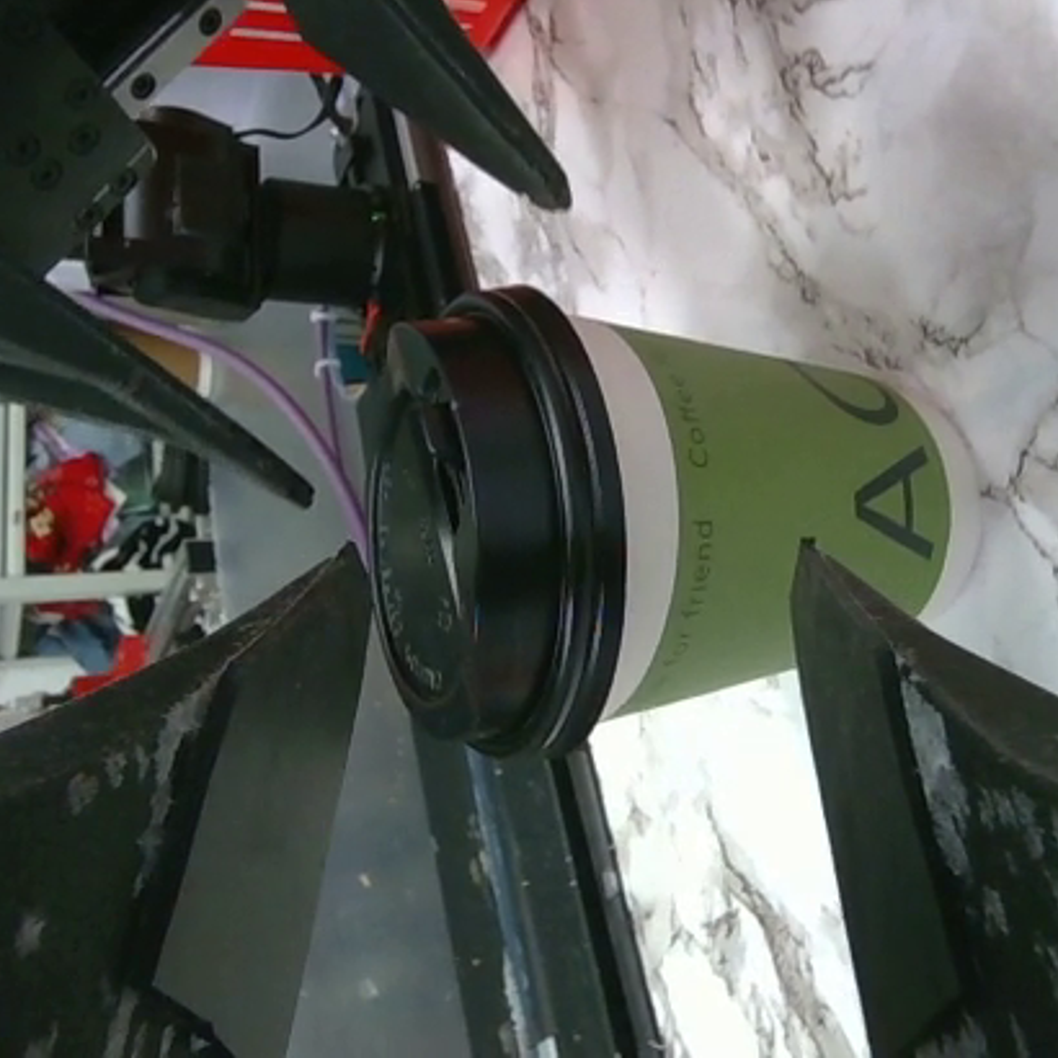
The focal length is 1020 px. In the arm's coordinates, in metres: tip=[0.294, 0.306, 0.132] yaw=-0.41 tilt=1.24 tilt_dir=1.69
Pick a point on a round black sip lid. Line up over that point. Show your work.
Round black sip lid: at (496, 504)
Where the gripper would land: (1056, 557)
Gap right in the picture ≈ -0.016 m
Gap up in the picture ≈ 0.011 m
Picture right, in the arm's axes = (cos(yaw), sin(yaw)) = (cos(-0.41), sin(-0.41)) = (0.917, -0.399)
Picture up, in the arm's axes = (-sin(yaw), cos(yaw)) = (0.399, 0.917)
Move = gap right × picture right + gap up × picture up = -0.016 × (0.917, -0.399) + 0.011 × (0.399, 0.917) = (-0.010, 0.016) m
Goal = tip + move = (0.294, 0.306) + (-0.010, 0.016) = (0.284, 0.322) m
Distance to move = √((-0.010)² + 0.016²) = 0.019 m
Lined up to begin with (within 0.02 m)? 0.019 < 0.02, so yes
